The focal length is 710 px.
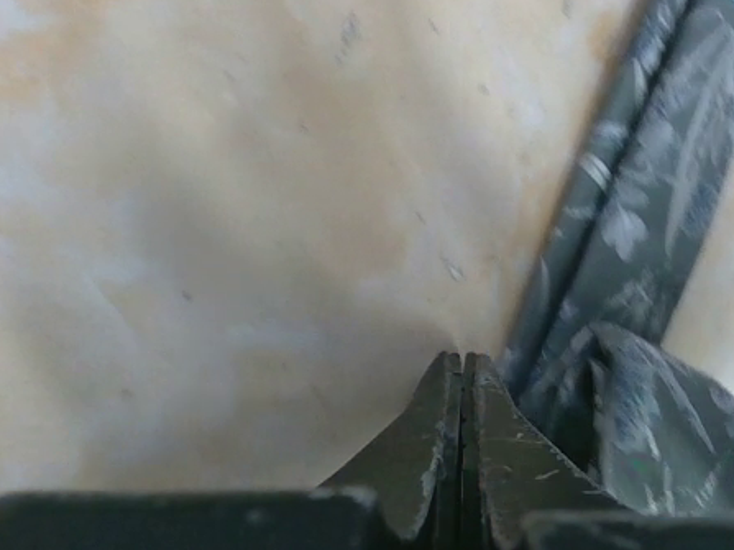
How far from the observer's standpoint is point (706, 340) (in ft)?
0.66

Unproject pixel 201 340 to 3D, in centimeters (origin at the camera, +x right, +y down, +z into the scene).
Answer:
(-2.8, 1.1, 12.7)

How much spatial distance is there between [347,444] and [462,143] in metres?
0.07

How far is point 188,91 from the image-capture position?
124 mm

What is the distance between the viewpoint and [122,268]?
4.74 inches

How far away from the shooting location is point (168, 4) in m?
0.12

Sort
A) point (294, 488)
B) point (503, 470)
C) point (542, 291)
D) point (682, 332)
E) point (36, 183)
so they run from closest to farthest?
point (503, 470) → point (36, 183) → point (294, 488) → point (542, 291) → point (682, 332)

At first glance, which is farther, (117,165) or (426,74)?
(426,74)

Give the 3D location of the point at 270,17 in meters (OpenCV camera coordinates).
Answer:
(-0.017, -0.046, 0.130)

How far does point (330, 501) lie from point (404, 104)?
0.386ft

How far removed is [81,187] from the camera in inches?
4.60

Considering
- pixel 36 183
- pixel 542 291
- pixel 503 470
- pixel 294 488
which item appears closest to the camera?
pixel 503 470

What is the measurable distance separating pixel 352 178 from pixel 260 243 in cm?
2.3

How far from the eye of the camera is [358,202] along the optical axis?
0.461ft

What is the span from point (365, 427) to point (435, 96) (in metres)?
0.07

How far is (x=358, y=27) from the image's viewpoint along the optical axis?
5.45 inches

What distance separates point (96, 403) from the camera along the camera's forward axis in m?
0.12

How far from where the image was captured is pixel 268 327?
133 millimetres

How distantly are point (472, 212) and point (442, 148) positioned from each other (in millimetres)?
16

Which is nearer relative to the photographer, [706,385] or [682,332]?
[706,385]

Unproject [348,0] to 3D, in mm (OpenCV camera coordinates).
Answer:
(-3, -52, 137)

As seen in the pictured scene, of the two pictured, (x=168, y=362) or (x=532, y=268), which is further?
(x=532, y=268)

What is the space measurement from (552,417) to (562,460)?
0.166ft
